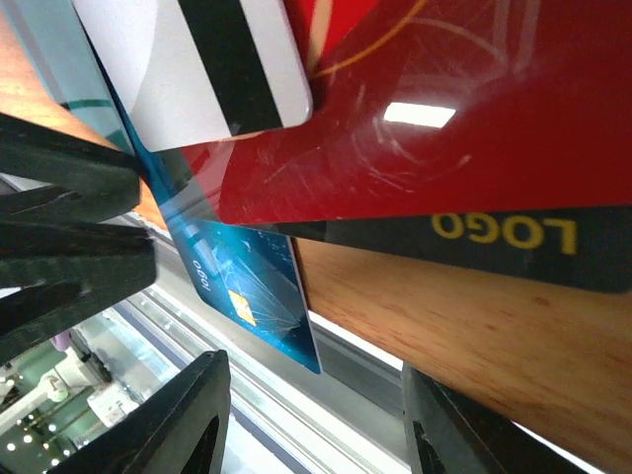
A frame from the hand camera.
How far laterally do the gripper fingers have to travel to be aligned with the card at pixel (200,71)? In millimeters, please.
18 millimeters left.
